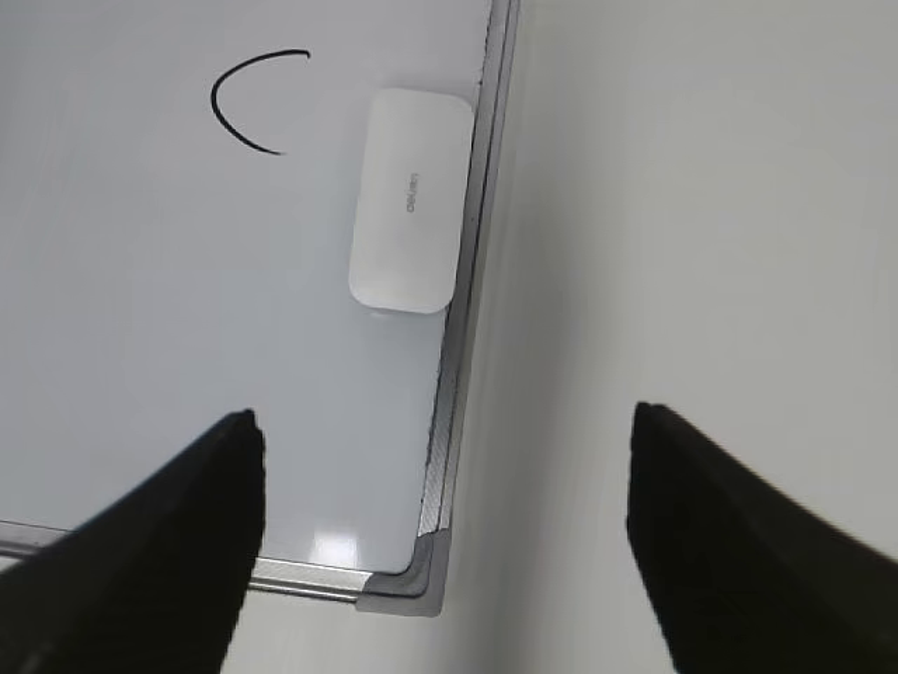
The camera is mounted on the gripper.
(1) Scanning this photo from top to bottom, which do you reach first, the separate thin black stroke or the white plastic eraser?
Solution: the separate thin black stroke
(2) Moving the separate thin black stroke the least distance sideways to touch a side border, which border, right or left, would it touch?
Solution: left
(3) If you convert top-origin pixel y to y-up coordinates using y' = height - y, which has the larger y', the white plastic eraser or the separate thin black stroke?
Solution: the separate thin black stroke
